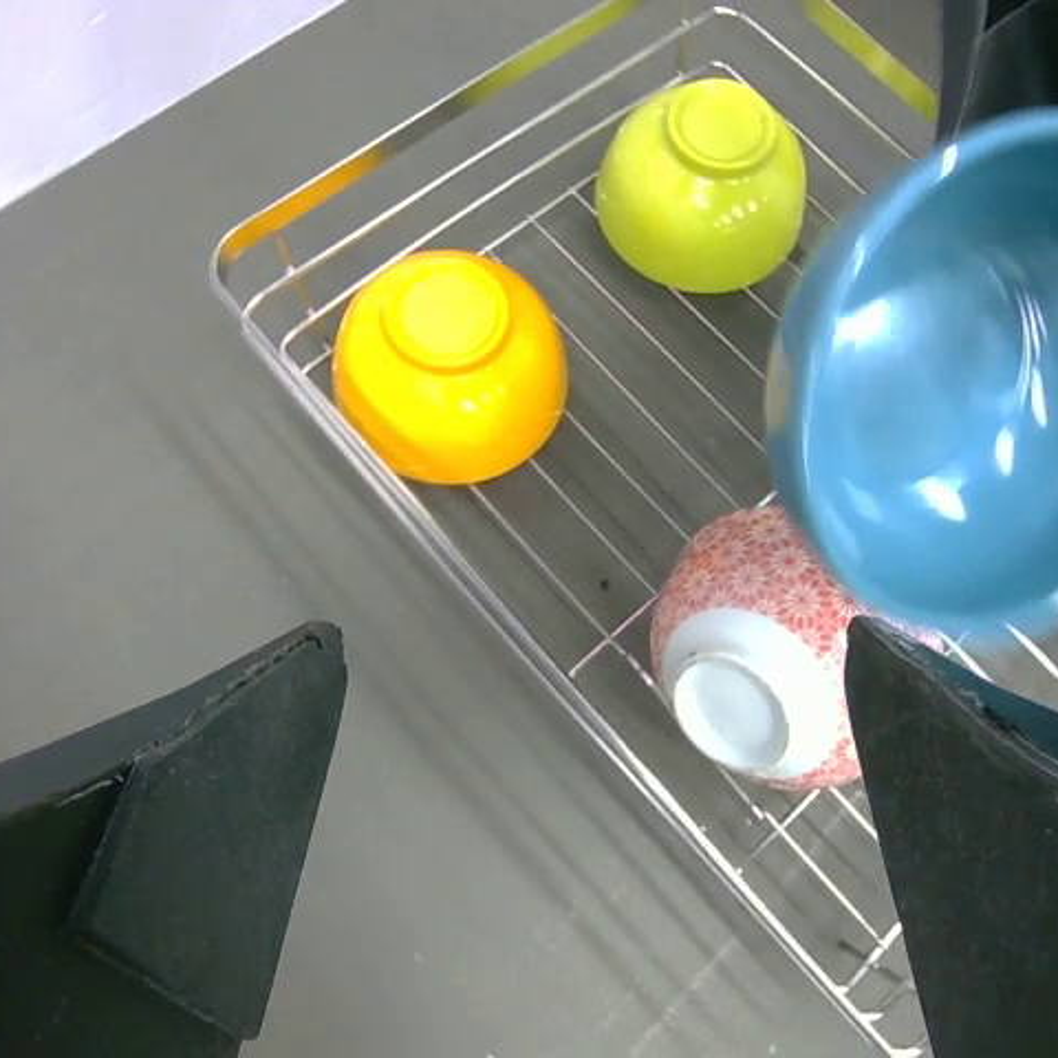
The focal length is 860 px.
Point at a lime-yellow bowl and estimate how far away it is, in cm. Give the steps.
Location: (699, 181)
Edges: (629, 266), (781, 114)
Apparent span = √((781 − 629)² + (266 − 114)²) = 215 px
True span ≈ 10.1 cm
Distance from the camera = focal length × true span ÷ apparent span = 860 × 10.1 ÷ 215 = 40.4 cm
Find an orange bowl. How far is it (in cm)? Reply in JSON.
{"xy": [452, 364], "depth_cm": 35.7}
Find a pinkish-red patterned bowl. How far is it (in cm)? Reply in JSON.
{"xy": [772, 673], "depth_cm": 29.6}
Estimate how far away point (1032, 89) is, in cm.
23.0
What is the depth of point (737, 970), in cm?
37.0
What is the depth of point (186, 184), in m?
0.46
